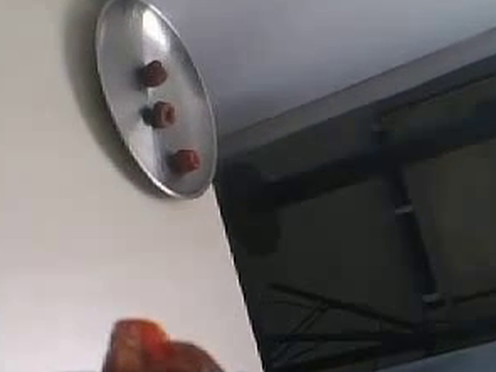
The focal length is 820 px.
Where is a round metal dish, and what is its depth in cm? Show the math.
Location: (135, 34)
Edge pixels: (107, 0), (203, 191)
Apparent size = √((203 - 107)² + (191 - 0)²) = 214 px
Real size ≈ 20.3 cm
Distance = focal length · real size / apparent size = 820 · 20.3 / 214 = 77.8 cm
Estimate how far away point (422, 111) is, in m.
3.560
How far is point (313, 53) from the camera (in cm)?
116.5
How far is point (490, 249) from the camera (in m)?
3.481
